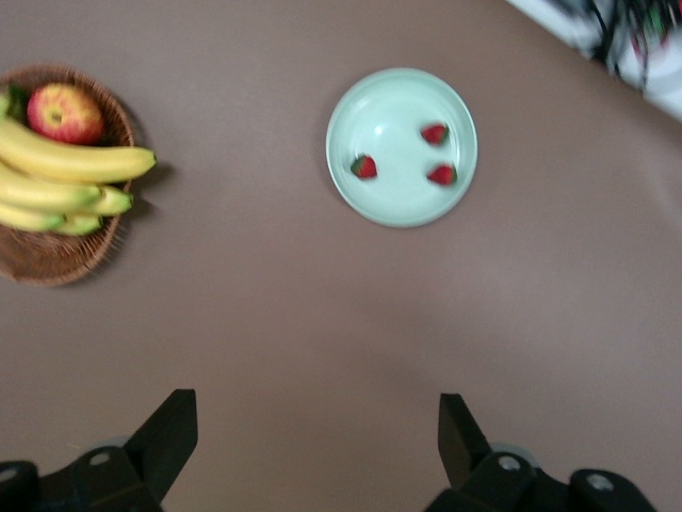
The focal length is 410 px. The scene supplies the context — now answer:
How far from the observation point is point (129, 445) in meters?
0.116

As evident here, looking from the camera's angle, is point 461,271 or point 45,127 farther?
point 461,271

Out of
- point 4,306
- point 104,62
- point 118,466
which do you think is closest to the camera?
point 118,466

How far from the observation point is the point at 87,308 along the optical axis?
0.574 meters

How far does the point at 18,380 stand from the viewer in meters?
0.584

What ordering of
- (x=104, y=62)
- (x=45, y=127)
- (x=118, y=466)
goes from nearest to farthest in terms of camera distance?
(x=118, y=466) < (x=45, y=127) < (x=104, y=62)

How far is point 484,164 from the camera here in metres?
0.572

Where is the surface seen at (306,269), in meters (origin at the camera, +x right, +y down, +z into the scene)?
(-0.053, 0.012, 0.579)

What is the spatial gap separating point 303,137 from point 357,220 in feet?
0.439

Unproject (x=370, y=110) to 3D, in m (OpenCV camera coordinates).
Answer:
(0.035, -0.201, 0.551)

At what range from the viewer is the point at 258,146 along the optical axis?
55.4 cm

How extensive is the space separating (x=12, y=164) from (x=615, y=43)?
2.536 ft

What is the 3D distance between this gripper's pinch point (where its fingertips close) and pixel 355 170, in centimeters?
42.0

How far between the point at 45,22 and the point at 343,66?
383mm

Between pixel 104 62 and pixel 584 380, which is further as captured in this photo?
pixel 584 380

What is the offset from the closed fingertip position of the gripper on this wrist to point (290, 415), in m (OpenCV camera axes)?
(-0.069, 0.166, 0.443)

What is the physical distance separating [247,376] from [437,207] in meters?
0.358

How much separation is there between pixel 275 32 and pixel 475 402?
0.592 m

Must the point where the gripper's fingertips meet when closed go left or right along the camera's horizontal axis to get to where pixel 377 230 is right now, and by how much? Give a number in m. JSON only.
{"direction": "right", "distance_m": 0.057}

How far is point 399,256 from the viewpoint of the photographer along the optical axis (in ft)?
1.913

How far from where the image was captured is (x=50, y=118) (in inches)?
18.77

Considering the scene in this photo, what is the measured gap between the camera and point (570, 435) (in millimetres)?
632

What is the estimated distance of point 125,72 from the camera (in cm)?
53.4

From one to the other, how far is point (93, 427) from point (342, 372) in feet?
1.222

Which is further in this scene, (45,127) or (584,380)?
(584,380)

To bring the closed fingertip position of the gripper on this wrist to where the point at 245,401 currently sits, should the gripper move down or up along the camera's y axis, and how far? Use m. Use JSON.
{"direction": "down", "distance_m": 0.143}

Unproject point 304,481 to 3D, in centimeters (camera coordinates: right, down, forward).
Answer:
(-6.1, 33.4, 62.2)
